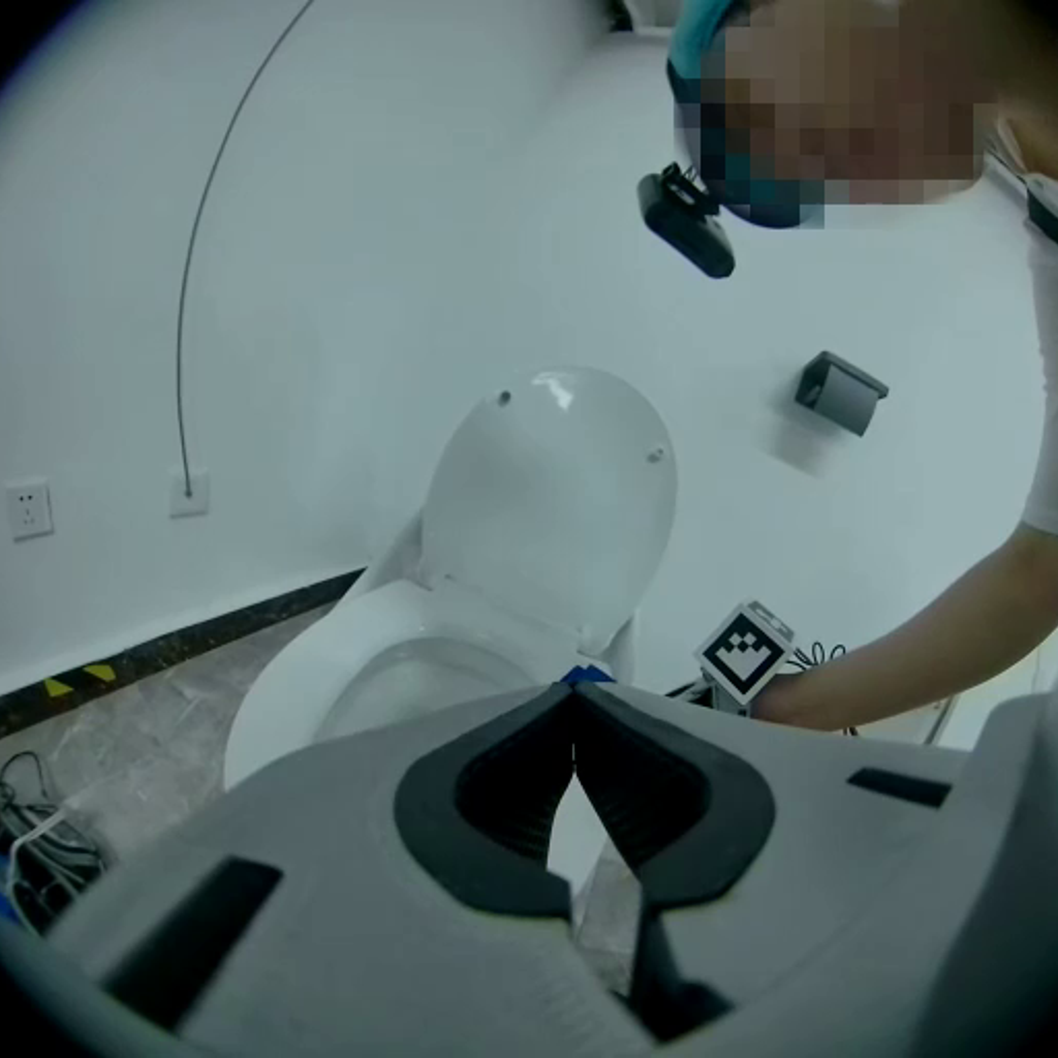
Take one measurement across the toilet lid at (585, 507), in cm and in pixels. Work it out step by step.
Actual size ≈ 36.2 cm
Opposite edges: (448, 447), (665, 542)
Apparent size = √((665 - 448)² + (542 - 447)²) = 237 px
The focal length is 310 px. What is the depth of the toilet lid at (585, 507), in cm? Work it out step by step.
Depth = focal length · actual size / apparent size = 310 · 36.2 / 237 = 47.4 cm
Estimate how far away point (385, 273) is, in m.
0.622
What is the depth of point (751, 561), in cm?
70.4
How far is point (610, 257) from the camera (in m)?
0.642
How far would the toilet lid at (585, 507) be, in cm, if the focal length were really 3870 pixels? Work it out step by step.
Depth = focal length · actual size / apparent size = 3870 · 36.2 / 237 = 591.1 cm
